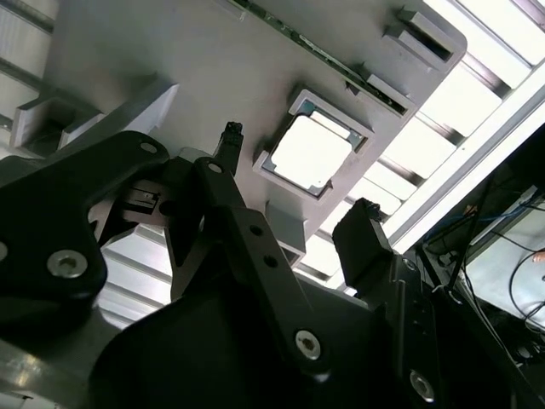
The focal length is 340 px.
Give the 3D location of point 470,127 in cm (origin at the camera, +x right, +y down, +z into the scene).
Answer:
(13.9, -5.3, 23.3)

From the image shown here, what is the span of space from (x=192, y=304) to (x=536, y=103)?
0.263 meters

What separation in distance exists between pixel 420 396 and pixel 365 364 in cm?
1.2

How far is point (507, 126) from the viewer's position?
0.232 metres

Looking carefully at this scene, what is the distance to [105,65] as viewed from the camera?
0.210 meters

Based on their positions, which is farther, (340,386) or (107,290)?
(107,290)

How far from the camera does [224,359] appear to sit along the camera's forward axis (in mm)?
62

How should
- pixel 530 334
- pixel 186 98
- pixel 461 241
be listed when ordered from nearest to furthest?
pixel 186 98
pixel 461 241
pixel 530 334

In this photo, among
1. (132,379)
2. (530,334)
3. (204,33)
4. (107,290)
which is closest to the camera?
(132,379)

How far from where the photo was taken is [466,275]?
1232 mm

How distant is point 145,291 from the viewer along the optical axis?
0.328 meters

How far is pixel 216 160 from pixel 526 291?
63.19 inches

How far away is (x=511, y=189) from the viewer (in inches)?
46.00

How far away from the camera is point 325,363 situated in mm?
62

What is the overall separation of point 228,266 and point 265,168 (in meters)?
0.155

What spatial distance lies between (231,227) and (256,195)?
173mm

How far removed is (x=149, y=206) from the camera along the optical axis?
101 mm

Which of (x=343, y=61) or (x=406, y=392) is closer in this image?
(x=406, y=392)

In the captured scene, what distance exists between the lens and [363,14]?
19.2 centimetres

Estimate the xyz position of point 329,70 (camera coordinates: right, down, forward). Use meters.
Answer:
(0.036, -0.082, 0.208)

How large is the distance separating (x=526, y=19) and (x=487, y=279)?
1326 mm

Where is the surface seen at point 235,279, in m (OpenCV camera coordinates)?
(-0.008, 0.018, 0.079)

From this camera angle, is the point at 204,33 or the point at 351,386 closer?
the point at 351,386
